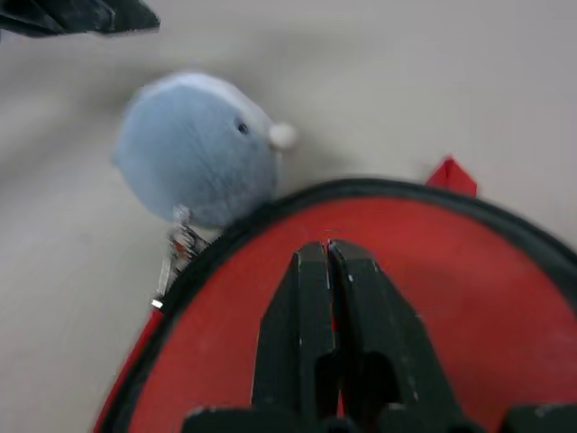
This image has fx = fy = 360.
Operator: Tell me the width of the small pale-blue plush toy located at 199,148 in the real world.
(A) 4.5 centimeters
(B) 12.0 centimeters
(C) 7.3 centimeters
(D) 19.7 centimeters
Robot: C
